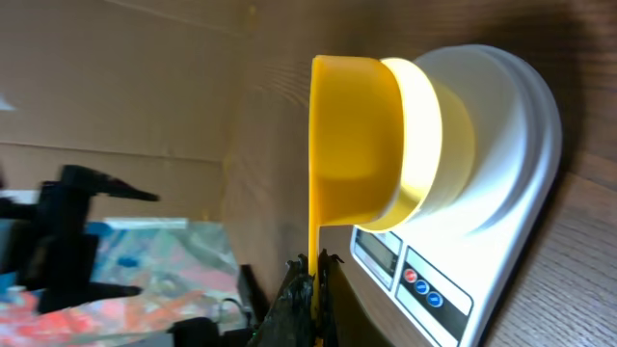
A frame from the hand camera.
left or right from the fingertips to the scale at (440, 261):
Right
